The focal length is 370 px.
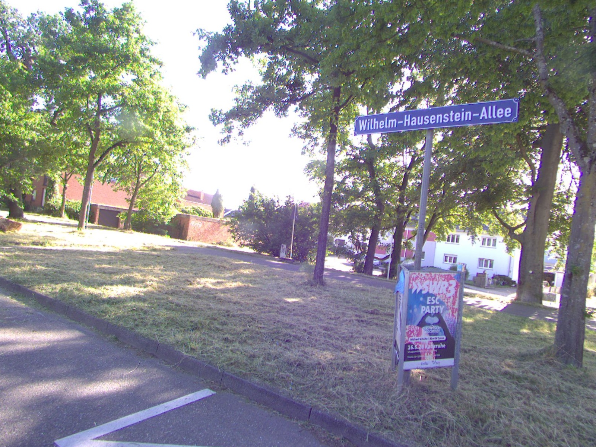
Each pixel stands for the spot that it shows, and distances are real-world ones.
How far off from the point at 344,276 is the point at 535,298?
23.6ft

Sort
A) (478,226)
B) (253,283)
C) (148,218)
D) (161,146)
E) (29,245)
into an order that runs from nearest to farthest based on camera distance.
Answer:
(253,283), (29,245), (161,146), (478,226), (148,218)

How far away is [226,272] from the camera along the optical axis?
10882 millimetres

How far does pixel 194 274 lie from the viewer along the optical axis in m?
9.43

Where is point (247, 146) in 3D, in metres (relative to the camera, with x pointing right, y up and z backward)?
(-1.66, 2.44, -12.14)

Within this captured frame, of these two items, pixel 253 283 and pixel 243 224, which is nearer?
pixel 253 283

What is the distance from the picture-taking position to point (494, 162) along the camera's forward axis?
7330 mm

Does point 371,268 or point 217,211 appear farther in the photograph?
point 217,211

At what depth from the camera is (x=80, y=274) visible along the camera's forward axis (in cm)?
733

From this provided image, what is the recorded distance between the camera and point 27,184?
19.7 meters

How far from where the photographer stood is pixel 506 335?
684cm

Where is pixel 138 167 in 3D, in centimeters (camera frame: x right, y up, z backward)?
(-1208, 410, -2774)

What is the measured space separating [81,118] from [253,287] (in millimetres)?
12510

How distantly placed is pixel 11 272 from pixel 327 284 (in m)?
7.26

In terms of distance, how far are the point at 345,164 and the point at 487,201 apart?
34.7ft

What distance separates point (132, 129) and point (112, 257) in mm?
7628

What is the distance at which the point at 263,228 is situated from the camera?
2185 cm

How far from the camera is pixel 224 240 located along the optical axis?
1354 inches

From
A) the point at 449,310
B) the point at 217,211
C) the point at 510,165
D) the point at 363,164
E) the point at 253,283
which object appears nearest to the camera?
the point at 449,310

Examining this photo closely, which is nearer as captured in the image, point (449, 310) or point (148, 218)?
point (449, 310)

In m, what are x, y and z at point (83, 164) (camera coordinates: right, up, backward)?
(-11.94, 3.18, -20.31)

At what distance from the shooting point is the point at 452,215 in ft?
80.3

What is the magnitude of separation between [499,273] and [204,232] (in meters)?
35.8
